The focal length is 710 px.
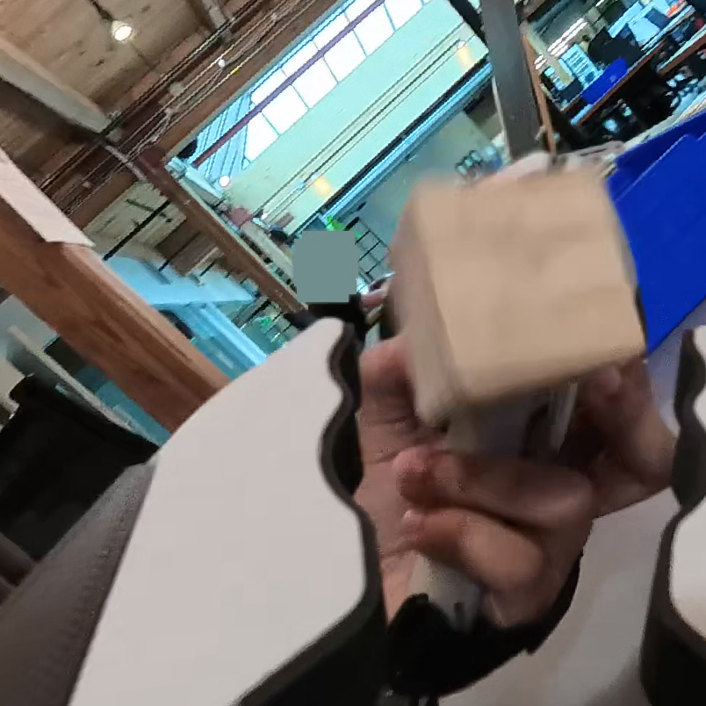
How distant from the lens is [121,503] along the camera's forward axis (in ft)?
0.309

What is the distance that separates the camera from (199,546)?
3.38 inches

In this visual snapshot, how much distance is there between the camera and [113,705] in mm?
70

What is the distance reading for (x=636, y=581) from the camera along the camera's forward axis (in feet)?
0.967

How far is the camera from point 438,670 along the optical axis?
230 mm

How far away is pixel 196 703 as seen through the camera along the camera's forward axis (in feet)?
0.224
